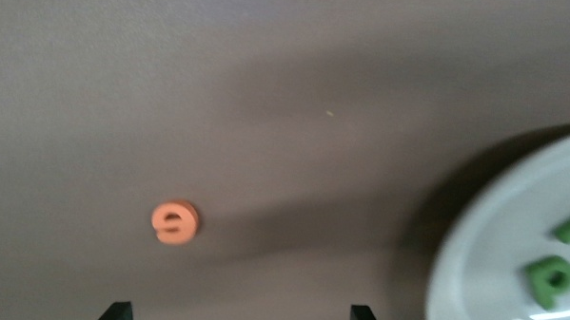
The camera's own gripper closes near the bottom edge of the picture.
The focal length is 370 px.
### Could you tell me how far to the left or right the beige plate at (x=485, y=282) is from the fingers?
Right by 5.6 in.

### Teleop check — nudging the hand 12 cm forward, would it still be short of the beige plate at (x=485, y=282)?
Nope.

